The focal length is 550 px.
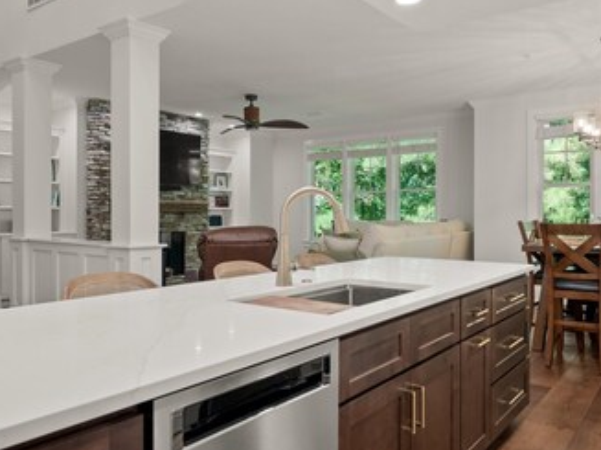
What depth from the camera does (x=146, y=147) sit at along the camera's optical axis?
4.13m

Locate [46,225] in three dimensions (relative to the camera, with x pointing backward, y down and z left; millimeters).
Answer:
(-5370, 1, 2458)

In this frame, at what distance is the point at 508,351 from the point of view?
8.20ft

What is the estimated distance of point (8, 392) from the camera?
87cm

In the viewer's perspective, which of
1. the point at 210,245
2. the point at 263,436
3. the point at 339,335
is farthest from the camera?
the point at 210,245

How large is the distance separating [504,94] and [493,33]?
93.7 inches

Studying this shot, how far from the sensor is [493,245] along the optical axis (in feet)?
22.4

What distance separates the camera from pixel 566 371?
3.70 meters

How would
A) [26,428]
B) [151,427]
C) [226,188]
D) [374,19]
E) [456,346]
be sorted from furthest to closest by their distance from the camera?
[226,188], [374,19], [456,346], [151,427], [26,428]

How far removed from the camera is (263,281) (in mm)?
2210

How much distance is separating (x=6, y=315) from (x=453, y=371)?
56.8 inches

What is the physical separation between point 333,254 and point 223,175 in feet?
17.6

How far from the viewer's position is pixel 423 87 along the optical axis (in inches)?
247

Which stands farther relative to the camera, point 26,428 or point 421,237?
point 421,237

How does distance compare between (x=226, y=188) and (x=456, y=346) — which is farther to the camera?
(x=226, y=188)

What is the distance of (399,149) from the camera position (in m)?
8.64

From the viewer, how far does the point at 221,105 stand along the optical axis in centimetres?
751

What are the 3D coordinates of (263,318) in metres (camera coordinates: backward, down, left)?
(-1.45, 0.25, 0.10)

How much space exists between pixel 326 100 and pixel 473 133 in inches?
89.6

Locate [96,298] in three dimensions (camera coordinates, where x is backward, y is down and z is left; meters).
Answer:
(-1.80, 0.24, 0.66)

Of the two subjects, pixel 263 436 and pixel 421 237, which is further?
pixel 421 237

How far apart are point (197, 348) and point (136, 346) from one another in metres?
0.13

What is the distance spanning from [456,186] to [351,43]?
13.4 ft
